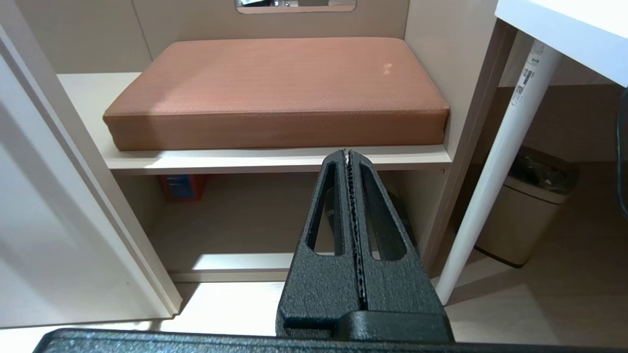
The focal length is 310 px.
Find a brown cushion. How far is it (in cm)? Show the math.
Pixel: (301, 92)
Edge pixels: (119, 96), (437, 89)
Span in the image = sqrt((437 - 119)^2 + (96 - 89)^2) = 318 px
Actual span: about 67.2 cm
Distance = focal length * actual span / span in the image = 310 * 67.2 / 318 = 65.5 cm
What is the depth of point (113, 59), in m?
0.977
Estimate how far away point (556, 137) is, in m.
1.228
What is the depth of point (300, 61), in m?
0.780
